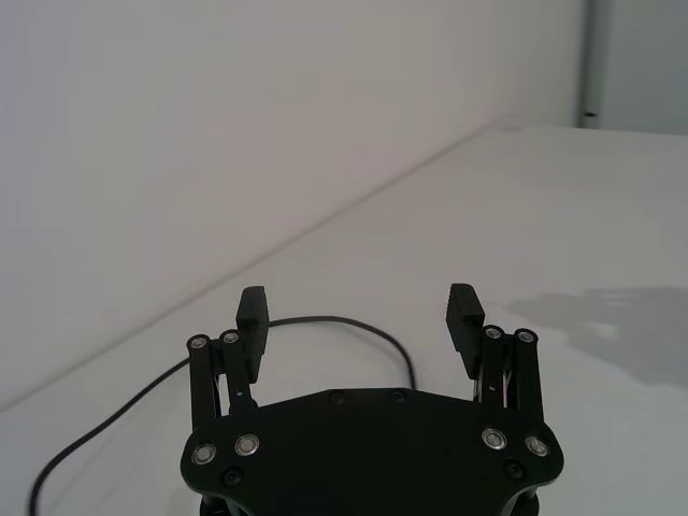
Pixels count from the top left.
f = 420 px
[INFO] deeper of the spot at pixel [320, 439] and the spot at pixel [590, 371]: the spot at pixel [590, 371]
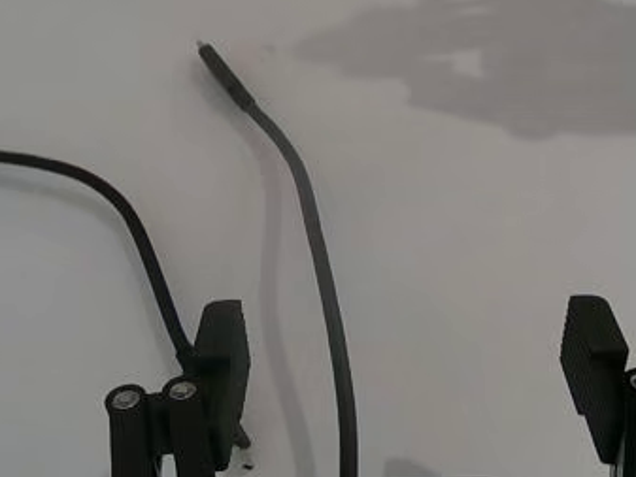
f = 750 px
[INFO] deeper of the spot at pixel [331, 404] and the spot at pixel [125, 208]: the spot at pixel [125, 208]
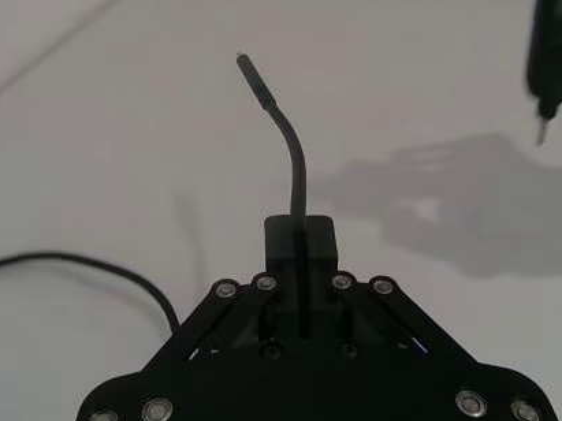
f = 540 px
[INFO] deeper of the spot at pixel [480, 376] and the spot at pixel [297, 19]: the spot at pixel [297, 19]
